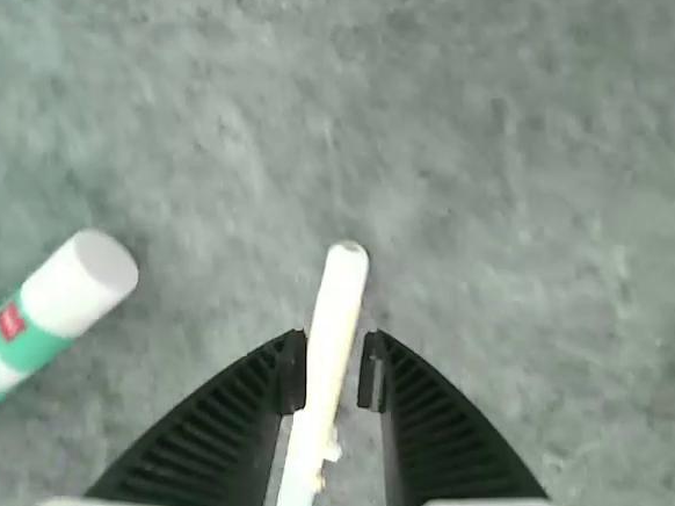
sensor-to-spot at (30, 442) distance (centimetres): 17.3
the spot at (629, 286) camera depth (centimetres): 14.2
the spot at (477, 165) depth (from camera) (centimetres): 13.1
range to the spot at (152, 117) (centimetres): 13.0
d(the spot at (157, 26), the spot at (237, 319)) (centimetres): 7.8
